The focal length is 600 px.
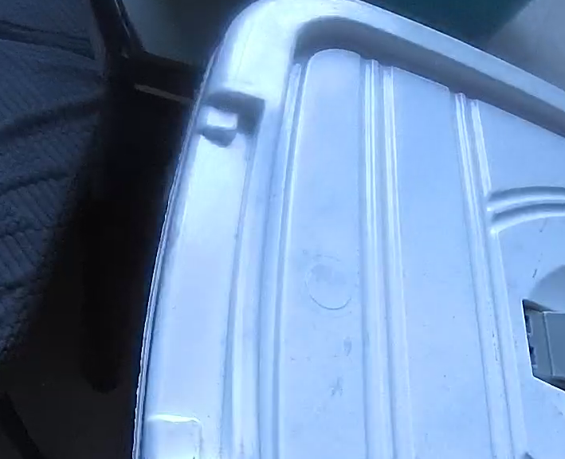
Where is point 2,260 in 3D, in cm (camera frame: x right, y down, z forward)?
(-28.7, 2.1, 56.4)

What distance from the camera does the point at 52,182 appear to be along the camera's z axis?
615mm

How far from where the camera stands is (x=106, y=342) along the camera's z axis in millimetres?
887

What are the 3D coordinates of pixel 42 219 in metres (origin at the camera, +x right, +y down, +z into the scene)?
(-0.254, -0.018, 0.598)

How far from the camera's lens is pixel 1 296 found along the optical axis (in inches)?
21.62

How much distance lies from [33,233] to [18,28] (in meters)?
0.279

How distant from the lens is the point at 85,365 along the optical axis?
0.945 m

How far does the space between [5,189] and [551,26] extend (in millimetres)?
550

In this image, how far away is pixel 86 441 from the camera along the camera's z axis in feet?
3.025

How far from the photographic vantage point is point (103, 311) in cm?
83.4

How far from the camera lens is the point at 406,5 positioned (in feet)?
1.285

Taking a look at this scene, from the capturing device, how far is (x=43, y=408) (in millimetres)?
920

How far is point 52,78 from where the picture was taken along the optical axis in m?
0.646

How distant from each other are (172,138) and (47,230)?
25.7cm

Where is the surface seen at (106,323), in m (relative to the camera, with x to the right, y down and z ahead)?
(-0.263, 0.129, 0.854)
